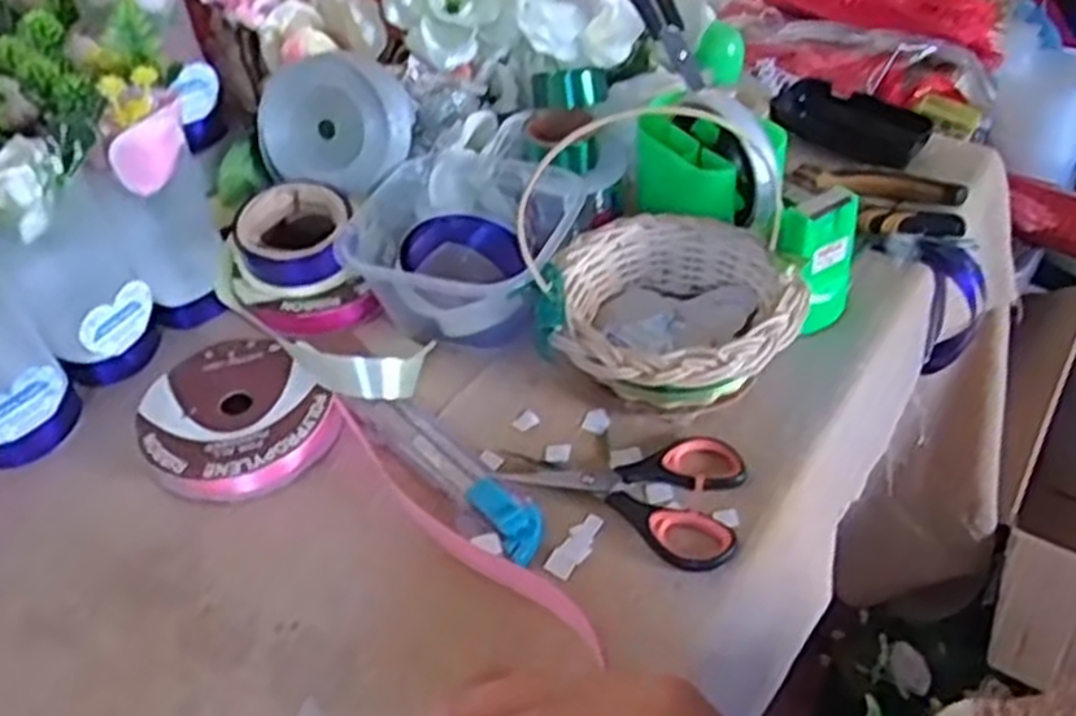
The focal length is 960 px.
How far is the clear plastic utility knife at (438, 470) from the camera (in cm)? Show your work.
Edge pixels: (350, 398), (533, 560)
Actual size across the view: about 11.9 cm
Size in pixels = sqrt((533 - 350)^2 + (560 - 398)^2) = 244 px
Depth = focal length * actual size / size in pixels = 960 * 11.9 / 244 = 46.8 cm
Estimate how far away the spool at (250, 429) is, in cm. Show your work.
Edge pixels: (135, 418), (340, 418)
Actual size across the view: about 10.3 cm
Size in pixels = 340 - 135 = 205 px
Depth = focal length * actual size / size in pixels = 960 * 10.3 / 205 = 48.2 cm
